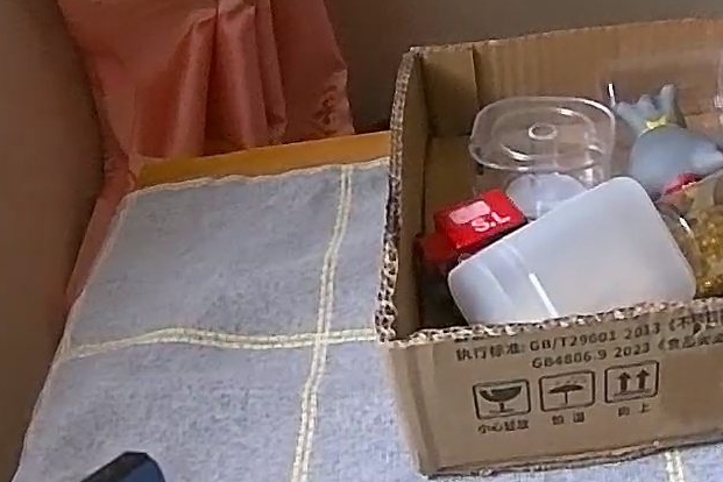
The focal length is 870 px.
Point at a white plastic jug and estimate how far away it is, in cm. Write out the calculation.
Position in the image: (600, 249)
Edge pixels: (456, 266), (672, 236)
Size in the image = √((672 - 456)² + (266 - 236)²) = 218 px
Physical size ≈ 9.0 cm
Depth = focal length × physical size / size in the image = 870 × 9.0 / 218 = 35.9 cm
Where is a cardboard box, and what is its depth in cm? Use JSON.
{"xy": [651, 376], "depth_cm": 31.1}
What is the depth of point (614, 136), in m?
0.434
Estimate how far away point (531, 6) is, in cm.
104.2
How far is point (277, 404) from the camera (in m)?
0.387
